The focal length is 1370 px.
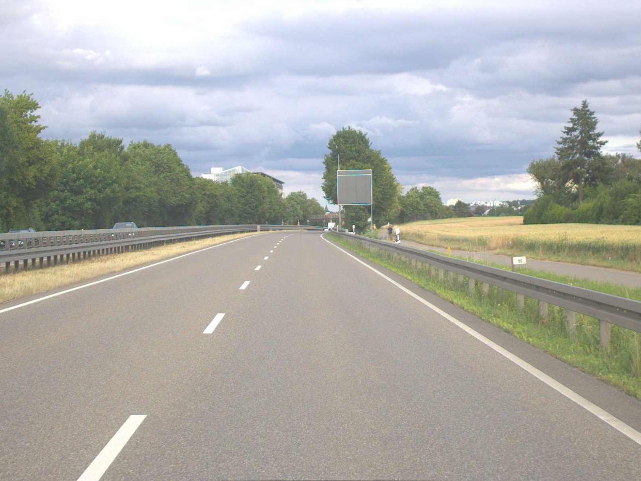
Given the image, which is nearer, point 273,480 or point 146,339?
point 273,480

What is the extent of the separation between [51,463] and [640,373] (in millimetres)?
6995

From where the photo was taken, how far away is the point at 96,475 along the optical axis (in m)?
8.24

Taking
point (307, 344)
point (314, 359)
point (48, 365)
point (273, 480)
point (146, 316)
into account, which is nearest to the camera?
point (273, 480)

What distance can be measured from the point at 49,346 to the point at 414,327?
18.2 feet

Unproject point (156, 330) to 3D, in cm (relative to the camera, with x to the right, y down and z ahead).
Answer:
(-228, 124, 1907)

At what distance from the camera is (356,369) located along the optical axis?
46.2ft

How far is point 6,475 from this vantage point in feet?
26.9

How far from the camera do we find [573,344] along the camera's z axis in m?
16.4

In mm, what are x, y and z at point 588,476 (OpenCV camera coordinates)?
(1610, 1411, 8263)

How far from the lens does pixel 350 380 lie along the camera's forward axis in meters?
13.1

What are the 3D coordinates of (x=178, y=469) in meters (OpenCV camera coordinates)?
(-0.88, 1.40, 8.50)

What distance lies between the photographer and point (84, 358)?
1512 cm

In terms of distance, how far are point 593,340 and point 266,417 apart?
7.29 meters

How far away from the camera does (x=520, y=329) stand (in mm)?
18681

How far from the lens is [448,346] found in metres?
16.7

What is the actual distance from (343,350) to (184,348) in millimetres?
1917

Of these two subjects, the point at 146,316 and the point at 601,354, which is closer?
the point at 601,354

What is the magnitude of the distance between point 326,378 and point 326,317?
331 inches

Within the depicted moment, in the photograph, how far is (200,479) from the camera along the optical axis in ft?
26.5

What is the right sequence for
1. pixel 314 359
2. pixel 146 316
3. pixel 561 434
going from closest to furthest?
pixel 561 434
pixel 314 359
pixel 146 316

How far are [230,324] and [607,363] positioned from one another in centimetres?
727

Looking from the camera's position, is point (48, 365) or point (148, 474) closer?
point (148, 474)
